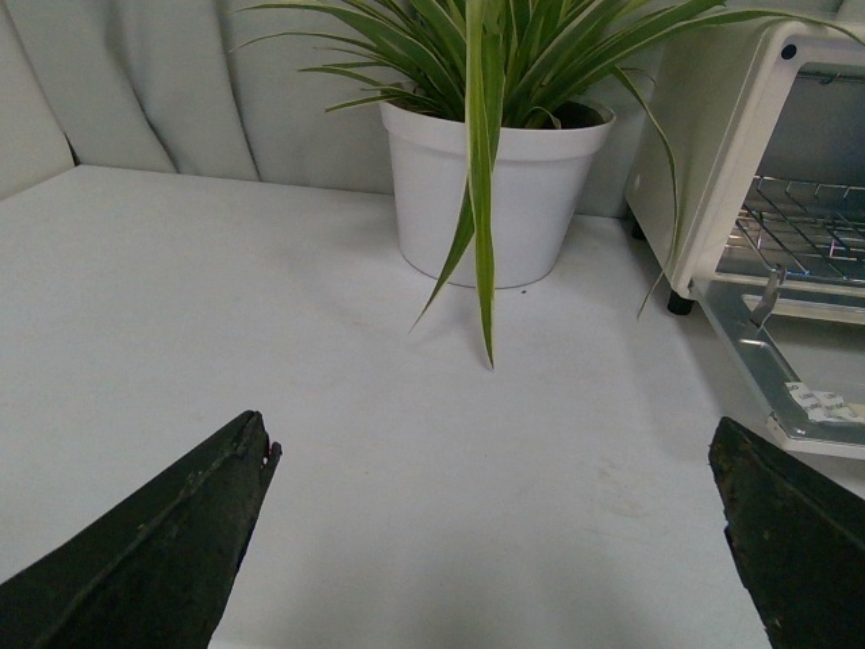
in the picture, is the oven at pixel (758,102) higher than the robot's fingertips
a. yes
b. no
a.
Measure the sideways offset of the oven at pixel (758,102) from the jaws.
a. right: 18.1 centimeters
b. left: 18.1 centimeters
a.
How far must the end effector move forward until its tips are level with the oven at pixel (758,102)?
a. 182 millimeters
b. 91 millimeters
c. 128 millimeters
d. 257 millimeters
d.
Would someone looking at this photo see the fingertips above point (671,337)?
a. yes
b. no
b.
